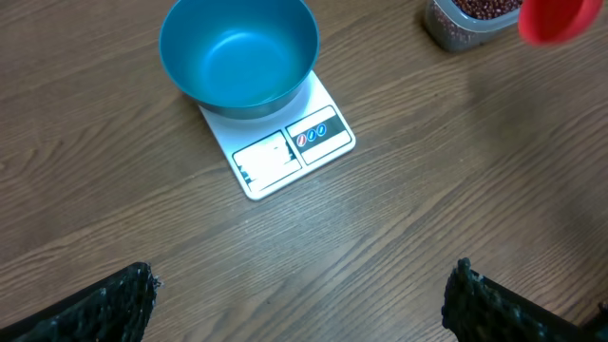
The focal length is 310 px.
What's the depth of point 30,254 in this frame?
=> 34.3 centimetres
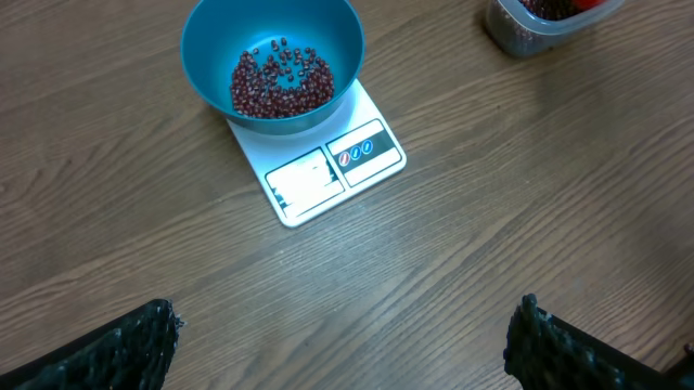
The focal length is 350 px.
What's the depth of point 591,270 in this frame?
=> 37.5 centimetres
